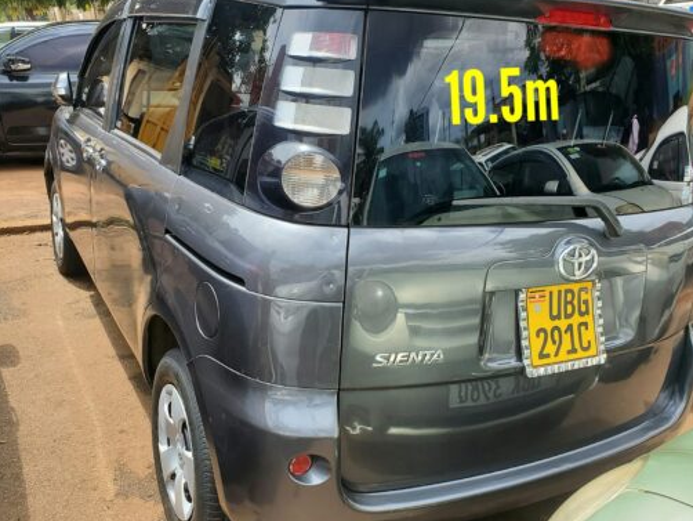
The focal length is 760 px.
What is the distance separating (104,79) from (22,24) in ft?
37.4

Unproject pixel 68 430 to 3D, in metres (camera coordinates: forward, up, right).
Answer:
(3.35, -0.76, -1.24)

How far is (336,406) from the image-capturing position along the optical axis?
1972 millimetres

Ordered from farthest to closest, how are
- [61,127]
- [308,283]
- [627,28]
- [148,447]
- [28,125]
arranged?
[28,125] > [61,127] > [148,447] > [627,28] > [308,283]

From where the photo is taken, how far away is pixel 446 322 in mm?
2013

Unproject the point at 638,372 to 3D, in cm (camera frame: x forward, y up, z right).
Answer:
(244, -36, 94)

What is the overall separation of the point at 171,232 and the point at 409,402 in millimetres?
958

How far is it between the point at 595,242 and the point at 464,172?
46 centimetres

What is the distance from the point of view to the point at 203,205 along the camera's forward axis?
2250 mm

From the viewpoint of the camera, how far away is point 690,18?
2470 mm

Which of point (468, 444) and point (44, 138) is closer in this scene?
point (468, 444)

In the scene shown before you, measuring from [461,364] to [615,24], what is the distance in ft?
3.70

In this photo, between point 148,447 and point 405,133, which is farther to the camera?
point 148,447

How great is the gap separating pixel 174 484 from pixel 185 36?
60.7 inches

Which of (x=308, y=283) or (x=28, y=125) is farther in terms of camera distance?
(x=28, y=125)

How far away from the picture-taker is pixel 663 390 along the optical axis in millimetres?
2599

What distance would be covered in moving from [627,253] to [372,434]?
94cm

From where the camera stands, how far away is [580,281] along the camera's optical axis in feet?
7.11

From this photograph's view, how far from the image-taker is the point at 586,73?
2261mm

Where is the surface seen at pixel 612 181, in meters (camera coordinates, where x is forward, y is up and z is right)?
(2.37, 0.24, 0.83)

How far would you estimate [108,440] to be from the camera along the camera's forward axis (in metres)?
3.28

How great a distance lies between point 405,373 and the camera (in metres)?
2.00

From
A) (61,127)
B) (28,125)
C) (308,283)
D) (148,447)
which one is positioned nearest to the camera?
(308,283)
